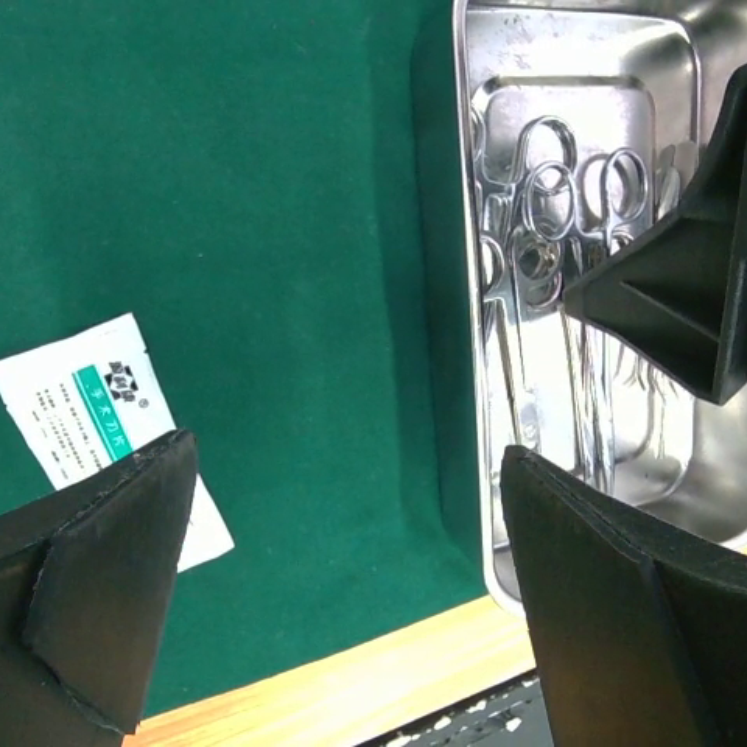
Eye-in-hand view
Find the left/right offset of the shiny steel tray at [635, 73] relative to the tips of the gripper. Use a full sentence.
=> The lateral shift required before the jaws line up with the shiny steel tray at [635, 73] is 12.0 centimetres right.
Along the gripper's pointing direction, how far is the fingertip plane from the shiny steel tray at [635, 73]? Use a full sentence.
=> The gripper's remaining advance to be level with the shiny steel tray at [635, 73] is 18.7 centimetres.
